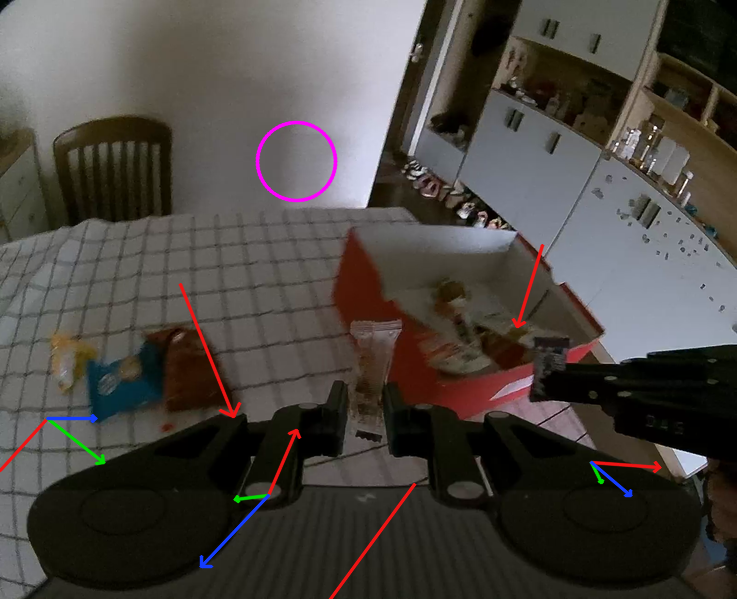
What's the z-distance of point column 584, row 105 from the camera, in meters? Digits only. 1.60
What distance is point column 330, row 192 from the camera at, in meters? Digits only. 1.29
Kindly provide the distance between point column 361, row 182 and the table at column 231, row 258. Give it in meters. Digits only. 0.98
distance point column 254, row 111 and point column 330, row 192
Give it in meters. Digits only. 0.46
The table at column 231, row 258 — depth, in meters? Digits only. 0.45
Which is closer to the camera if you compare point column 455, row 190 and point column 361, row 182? point column 361, row 182
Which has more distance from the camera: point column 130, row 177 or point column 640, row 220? point column 640, row 220
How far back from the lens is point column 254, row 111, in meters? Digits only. 0.93
